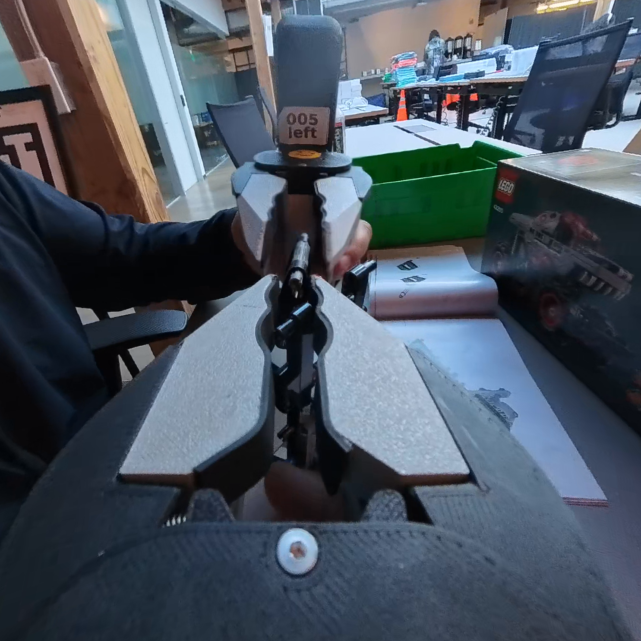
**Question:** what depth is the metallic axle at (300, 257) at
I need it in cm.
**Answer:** 14.8

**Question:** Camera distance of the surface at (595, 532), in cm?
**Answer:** 20.9

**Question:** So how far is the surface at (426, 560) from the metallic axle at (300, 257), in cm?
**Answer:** 11.7

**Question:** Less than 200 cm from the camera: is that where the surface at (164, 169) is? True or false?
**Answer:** false

